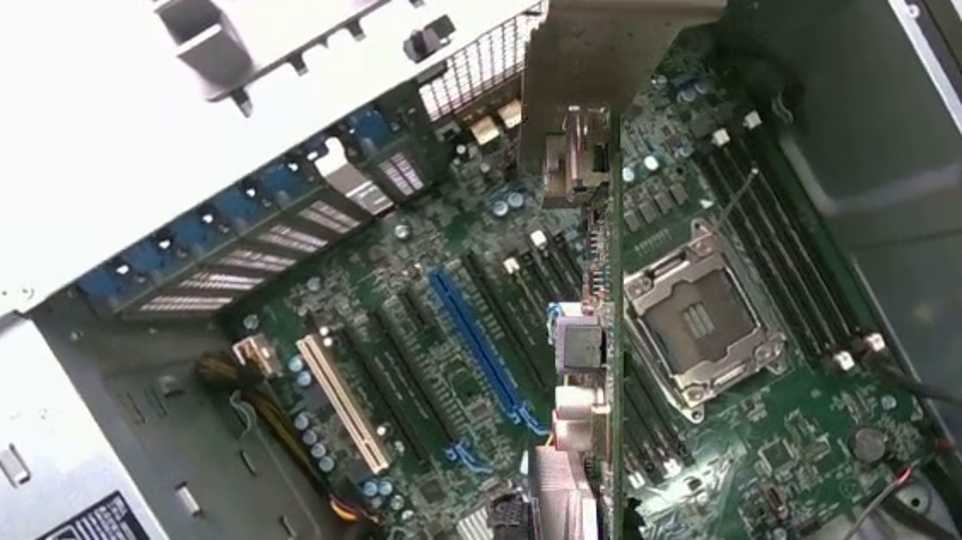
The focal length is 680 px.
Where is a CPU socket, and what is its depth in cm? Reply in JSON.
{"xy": [704, 337], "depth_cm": 38.6}
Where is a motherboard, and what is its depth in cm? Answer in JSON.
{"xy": [409, 337], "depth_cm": 38.5}
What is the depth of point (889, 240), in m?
0.341
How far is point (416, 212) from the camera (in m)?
0.384
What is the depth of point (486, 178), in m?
0.382
